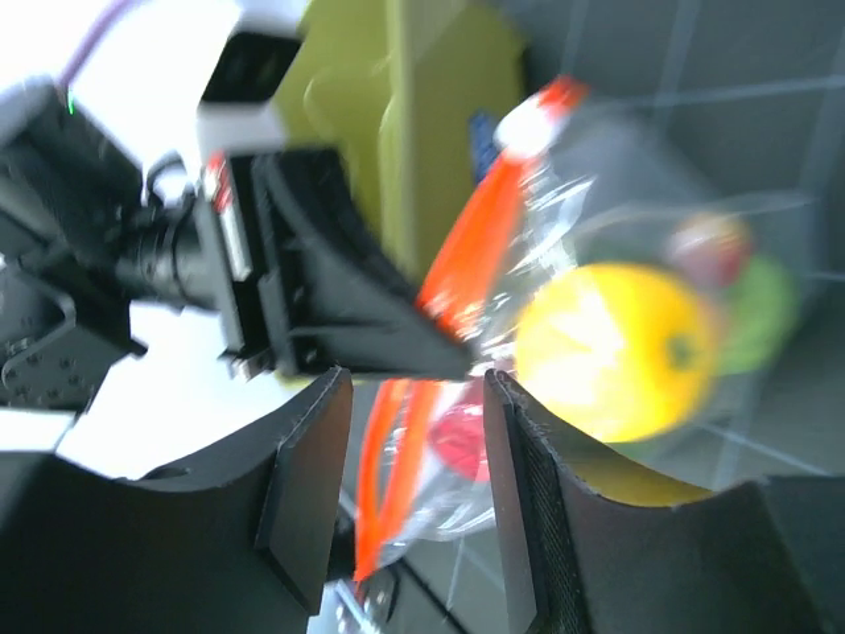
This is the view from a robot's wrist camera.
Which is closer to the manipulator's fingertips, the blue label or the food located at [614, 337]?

the food

